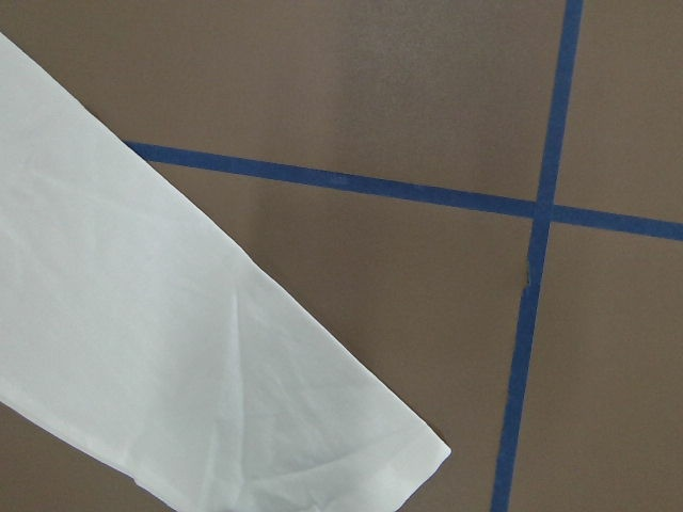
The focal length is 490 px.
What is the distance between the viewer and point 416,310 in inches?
11.41

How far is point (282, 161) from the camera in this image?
297 mm

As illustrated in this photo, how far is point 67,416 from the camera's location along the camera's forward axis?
0.967ft

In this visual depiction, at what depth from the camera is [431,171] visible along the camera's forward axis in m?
0.293

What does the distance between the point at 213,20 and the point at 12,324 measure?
223 millimetres

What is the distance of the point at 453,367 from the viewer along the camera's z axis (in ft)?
0.943

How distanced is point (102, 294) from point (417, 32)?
0.247 m

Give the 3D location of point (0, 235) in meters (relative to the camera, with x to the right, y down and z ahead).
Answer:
(-0.209, -0.012, 0.301)

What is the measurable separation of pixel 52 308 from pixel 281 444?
160 millimetres

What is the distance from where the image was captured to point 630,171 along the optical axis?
0.945 ft

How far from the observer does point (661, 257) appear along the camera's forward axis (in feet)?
0.936

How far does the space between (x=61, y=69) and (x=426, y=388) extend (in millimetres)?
296

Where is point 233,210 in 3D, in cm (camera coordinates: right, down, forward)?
(-6.6, -2.6, 29.7)

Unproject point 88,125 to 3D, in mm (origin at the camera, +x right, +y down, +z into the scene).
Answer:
(-156, -79, 303)

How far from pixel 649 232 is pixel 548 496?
0.164m

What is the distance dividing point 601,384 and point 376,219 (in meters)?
0.161

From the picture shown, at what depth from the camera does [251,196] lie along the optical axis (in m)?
0.297

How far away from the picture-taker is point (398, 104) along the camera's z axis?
29.5 cm
